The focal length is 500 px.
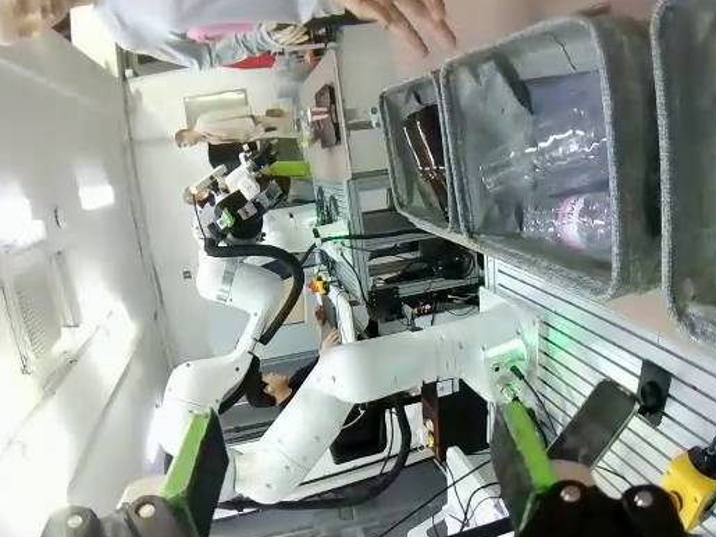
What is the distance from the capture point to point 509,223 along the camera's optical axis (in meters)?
0.620

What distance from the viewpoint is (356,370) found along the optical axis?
88.7cm

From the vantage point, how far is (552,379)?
86.2 cm

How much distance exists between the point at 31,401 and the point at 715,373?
2.938 meters

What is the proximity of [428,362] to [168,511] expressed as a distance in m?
0.872

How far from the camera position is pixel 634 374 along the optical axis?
637mm

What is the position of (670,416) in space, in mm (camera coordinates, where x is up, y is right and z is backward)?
(-196, 425, -564)

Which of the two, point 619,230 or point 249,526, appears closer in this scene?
point 619,230

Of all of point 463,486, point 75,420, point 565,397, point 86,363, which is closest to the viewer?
point 565,397

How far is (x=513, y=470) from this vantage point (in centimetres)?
11.6

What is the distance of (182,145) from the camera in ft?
15.593

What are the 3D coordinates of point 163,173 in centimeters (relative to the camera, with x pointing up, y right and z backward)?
(108.5, -218.4, -527.2)

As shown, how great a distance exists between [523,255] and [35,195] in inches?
125.47

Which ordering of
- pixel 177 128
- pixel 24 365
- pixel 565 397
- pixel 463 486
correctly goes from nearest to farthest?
pixel 565 397
pixel 463 486
pixel 24 365
pixel 177 128

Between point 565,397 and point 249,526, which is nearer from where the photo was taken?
point 565,397

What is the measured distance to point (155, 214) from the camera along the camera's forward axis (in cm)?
533.1

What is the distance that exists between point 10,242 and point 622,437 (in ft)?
9.617

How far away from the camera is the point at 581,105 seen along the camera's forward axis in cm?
45.7

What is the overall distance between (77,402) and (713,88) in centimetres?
350.2

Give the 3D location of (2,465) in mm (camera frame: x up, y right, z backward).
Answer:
(-938, -1714, -1838)

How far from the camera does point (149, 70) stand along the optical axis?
497.9 centimetres

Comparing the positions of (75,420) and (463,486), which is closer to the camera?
(463,486)

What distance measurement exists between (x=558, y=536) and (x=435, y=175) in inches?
28.66
